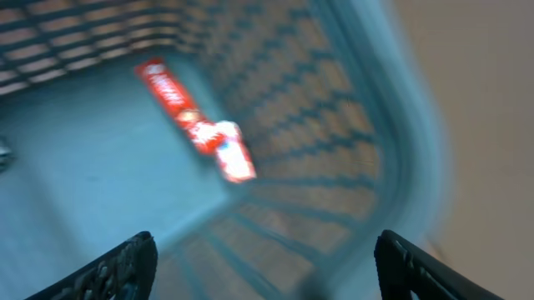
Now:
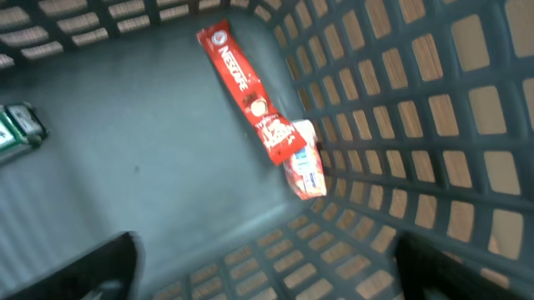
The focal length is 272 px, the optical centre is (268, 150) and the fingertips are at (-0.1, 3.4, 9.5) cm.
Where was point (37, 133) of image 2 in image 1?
[7, 156]
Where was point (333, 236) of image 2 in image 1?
[267, 208]
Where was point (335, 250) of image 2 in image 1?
[270, 218]
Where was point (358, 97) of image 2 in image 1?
[265, 94]
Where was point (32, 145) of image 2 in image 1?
[3, 166]
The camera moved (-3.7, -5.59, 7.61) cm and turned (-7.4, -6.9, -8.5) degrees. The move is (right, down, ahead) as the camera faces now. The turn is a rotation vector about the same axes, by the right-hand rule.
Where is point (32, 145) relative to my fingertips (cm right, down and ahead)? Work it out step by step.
Match in image 1: (3, 166)
Lens distortion: small
Corrected for the turn = (3, 166) rotated by (7.4, 6.9, 8.5) degrees = (61, 97)
Shift in y = 97 - 145 = -48 px
Pixels from centre = 97 - 150 = -53 px
Depth = (focal length · move down - pixels from centre · move ahead) / shift = (272 · (-5.59) - (-53) · 7.61) / (-48) = (-1520.48 - (-403.33)) / (-48) = -1117.15 / (-48) = 23.3 cm
Right of the camera ≈ -20.5 cm
Down from the camera ≈ -0.5 cm
From the fingertips = (right, down, depth) - fingertips = (-20.5, -0.5, 23.3) - (-0.1, 3.4, 9.5) = (-20.4, -3.9, 13.8) cm
Between the fingers? no
